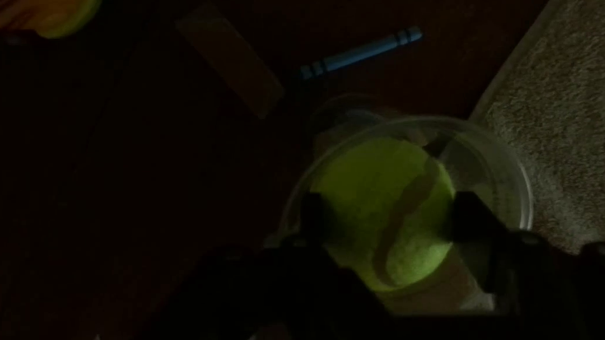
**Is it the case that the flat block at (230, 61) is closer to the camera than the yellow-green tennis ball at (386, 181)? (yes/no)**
No

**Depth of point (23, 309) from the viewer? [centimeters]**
26.0 centimeters

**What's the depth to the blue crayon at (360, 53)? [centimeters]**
24.4 centimeters

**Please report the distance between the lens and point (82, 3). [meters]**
0.192 meters

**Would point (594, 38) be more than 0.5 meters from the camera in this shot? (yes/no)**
No

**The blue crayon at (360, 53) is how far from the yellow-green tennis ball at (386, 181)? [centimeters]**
11.2 centimeters

